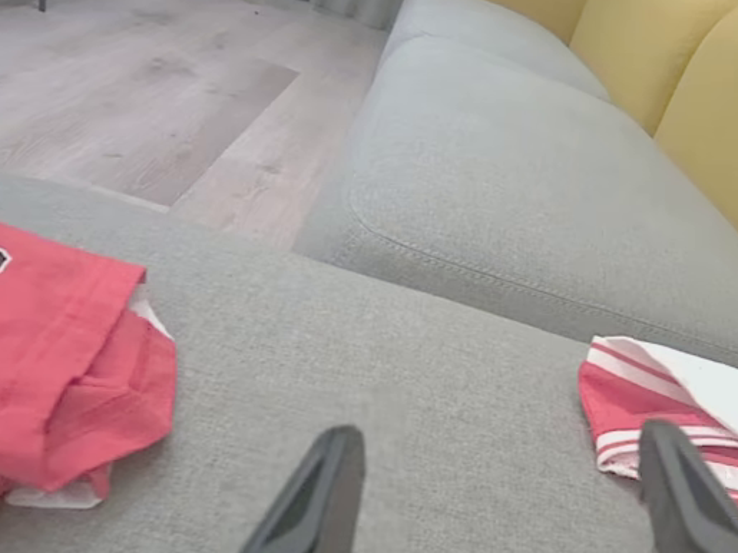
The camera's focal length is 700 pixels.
What depth would a depth sensor at the camera report for the spot at pixel (281, 387)? [centimetres]
Answer:
30.3 cm
the depth at the spot at pixel (13, 500)? [centimetres]
Answer:
22.2 cm
Quick check: how far is the spot at pixel (486, 235) from the spot at pixel (36, 483)? [centimetres]
Answer:
47.1 cm
